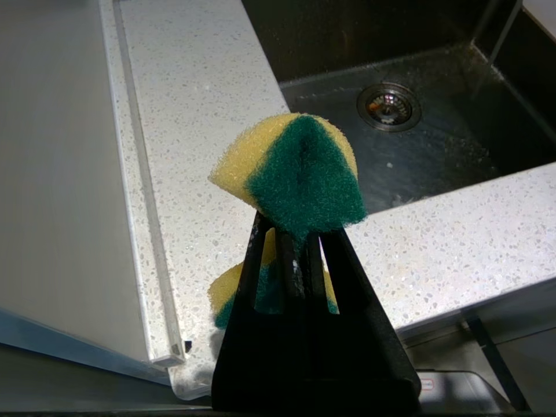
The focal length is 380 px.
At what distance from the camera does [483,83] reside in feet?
2.344

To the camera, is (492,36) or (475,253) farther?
(492,36)

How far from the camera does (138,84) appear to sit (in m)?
0.415

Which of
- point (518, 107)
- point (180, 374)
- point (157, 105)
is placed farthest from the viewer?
point (518, 107)

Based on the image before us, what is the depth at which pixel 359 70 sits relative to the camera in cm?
72.4

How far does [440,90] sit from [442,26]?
0.381 feet

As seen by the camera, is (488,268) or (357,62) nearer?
(488,268)

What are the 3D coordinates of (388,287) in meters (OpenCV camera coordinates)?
(0.089, 0.064, 0.307)

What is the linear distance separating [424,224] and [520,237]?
0.261 feet

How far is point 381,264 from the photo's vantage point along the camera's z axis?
31.6 centimetres

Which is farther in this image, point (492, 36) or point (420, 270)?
point (492, 36)

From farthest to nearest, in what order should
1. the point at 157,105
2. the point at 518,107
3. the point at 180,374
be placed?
the point at 518,107 > the point at 157,105 > the point at 180,374

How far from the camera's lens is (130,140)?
0.372 meters

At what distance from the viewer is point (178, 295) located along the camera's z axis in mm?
300

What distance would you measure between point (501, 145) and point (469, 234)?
1.297 ft

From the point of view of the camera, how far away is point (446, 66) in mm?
736

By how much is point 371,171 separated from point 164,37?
36.3 centimetres

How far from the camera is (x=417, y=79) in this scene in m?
0.722

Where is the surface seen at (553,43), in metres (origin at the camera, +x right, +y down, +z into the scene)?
(0.348, -0.209, 0.495)

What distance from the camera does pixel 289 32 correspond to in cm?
63.0

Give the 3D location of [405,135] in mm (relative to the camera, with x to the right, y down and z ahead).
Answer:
(217, -124, 657)

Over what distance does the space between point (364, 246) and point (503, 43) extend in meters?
0.553
